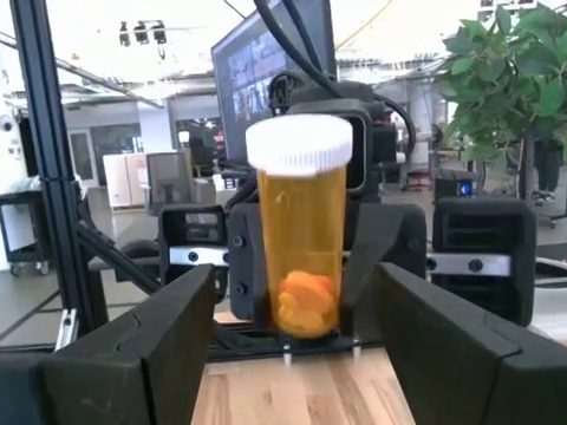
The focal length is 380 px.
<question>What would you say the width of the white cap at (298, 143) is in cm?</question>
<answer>2.7 cm</answer>
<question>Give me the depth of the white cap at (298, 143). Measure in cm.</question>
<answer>9.2 cm</answer>
